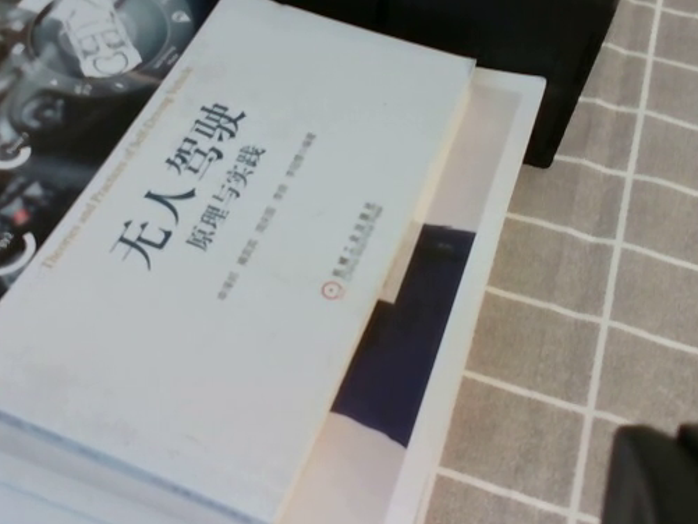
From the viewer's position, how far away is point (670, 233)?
370 millimetres

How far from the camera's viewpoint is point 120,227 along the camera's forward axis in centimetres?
27.7

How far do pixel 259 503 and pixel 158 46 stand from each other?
18.1 cm

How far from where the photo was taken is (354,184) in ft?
0.969

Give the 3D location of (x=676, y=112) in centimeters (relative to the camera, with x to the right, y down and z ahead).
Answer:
(15.6, -7.2, 41.0)

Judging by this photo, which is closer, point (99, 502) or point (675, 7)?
point (99, 502)

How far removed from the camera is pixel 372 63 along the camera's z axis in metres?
0.327

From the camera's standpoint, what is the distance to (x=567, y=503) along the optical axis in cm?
30.1

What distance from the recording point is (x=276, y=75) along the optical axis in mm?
319

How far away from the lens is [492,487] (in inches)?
11.87

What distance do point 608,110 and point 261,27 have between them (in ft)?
0.577

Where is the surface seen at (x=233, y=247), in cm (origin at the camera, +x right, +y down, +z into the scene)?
(-3.8, -0.5, 27.7)

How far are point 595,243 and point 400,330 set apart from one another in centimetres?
12.6

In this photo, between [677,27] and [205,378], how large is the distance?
0.327 meters

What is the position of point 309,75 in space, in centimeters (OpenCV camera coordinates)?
(-1.5, -7.1, 32.1)

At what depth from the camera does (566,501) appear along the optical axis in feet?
0.988

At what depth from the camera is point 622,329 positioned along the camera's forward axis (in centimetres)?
34.2

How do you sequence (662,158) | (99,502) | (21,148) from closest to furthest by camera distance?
(99,502)
(21,148)
(662,158)

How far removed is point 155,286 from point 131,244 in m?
0.018

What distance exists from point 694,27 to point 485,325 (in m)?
0.220

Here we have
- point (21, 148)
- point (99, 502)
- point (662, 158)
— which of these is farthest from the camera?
point (662, 158)

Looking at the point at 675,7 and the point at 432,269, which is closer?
the point at 432,269

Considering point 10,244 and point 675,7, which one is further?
point 675,7
